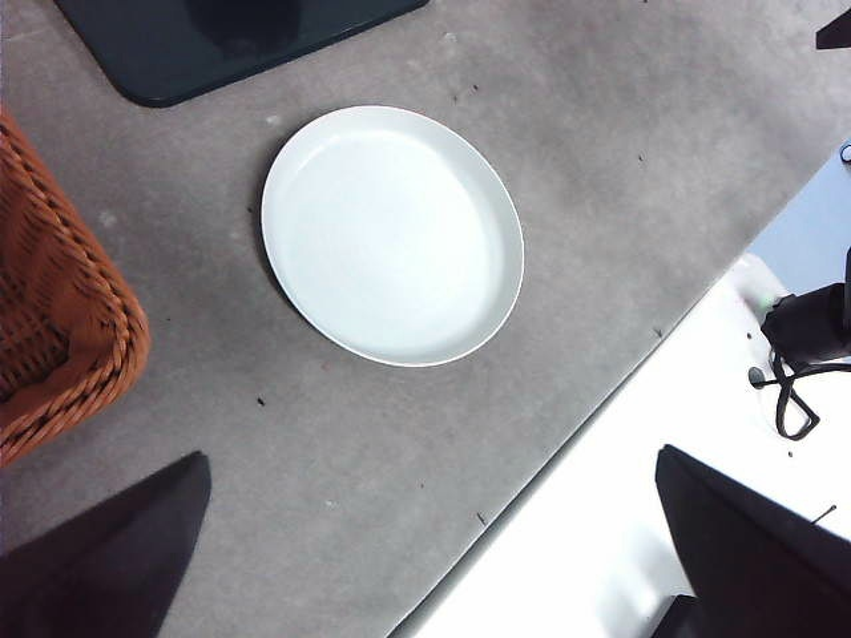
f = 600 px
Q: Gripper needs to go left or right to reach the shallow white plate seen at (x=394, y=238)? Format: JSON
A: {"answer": "left"}
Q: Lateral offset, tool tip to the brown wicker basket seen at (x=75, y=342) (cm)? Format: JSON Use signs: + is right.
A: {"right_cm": -18.5}
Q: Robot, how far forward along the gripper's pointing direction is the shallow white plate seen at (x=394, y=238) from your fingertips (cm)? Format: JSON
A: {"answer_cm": 30.9}
